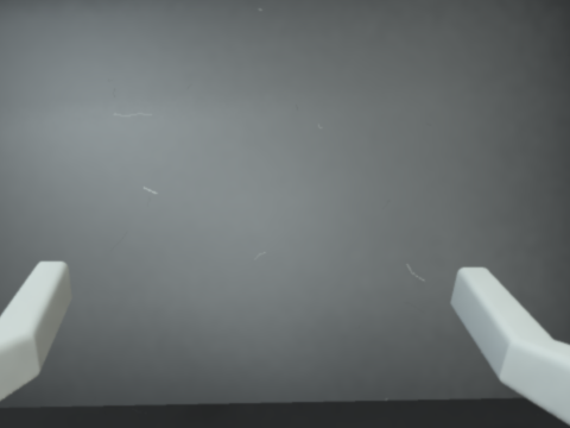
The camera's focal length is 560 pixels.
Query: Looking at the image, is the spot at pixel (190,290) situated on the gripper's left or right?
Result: left
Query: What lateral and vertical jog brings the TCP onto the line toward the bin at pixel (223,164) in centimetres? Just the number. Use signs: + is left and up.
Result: 0.9, 0.0
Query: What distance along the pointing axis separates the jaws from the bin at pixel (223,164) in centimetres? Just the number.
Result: 7.6
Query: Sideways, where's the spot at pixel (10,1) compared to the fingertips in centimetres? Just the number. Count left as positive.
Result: 8.9
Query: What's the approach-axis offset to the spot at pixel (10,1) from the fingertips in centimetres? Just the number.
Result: 11.2
